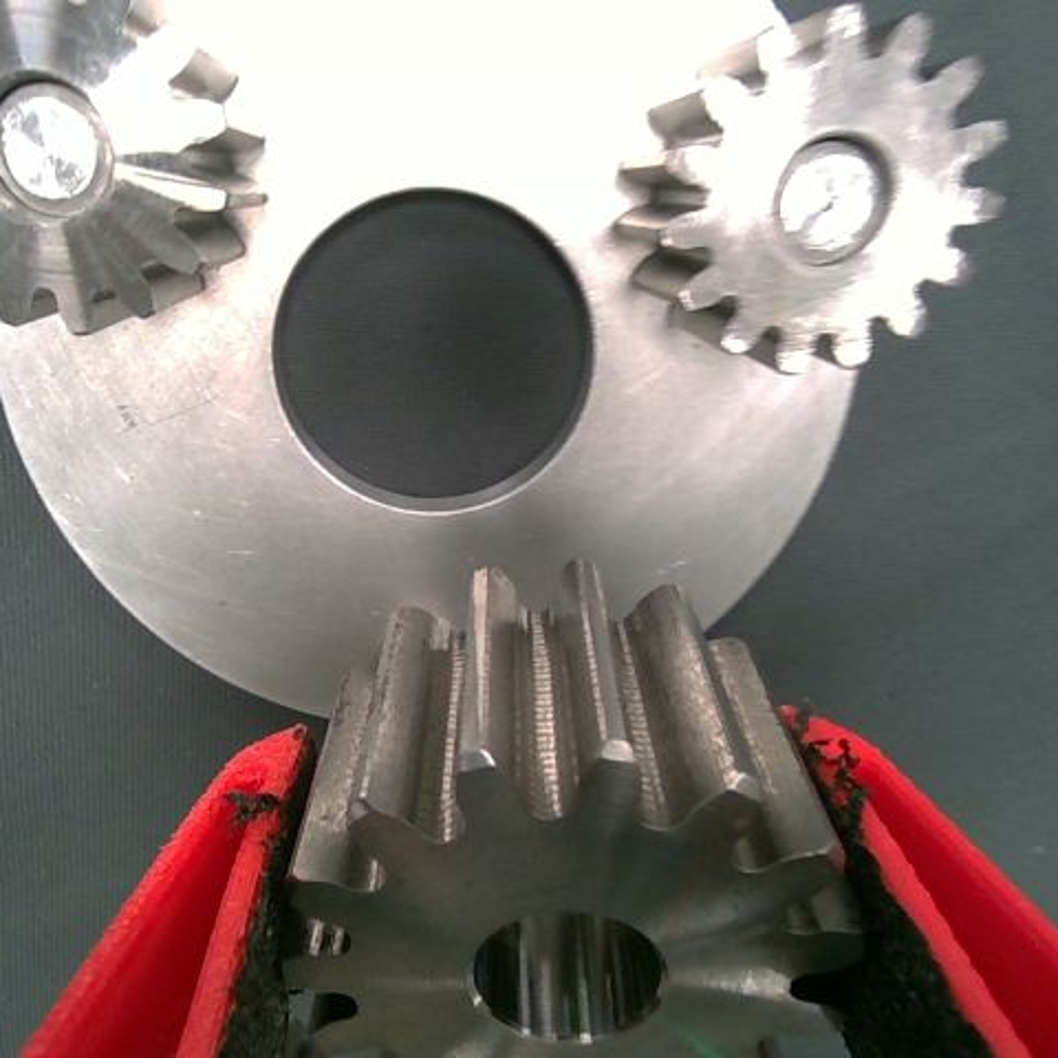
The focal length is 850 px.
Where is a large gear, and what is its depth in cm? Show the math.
Location: (571, 843)
Edge pixels: (307, 811), (823, 811)
Span in the image = 823 - 307 = 516 px
Real span: about 4.5 cm
Depth = focal length * real span / span in the image = 850 * 4.5 / 516 = 7.4 cm
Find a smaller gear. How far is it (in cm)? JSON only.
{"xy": [812, 197], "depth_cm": 10.3}
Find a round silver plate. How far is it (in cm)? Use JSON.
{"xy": [263, 560], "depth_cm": 14.6}
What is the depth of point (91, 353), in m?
0.131
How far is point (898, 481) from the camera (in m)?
0.155
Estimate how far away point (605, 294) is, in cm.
13.3
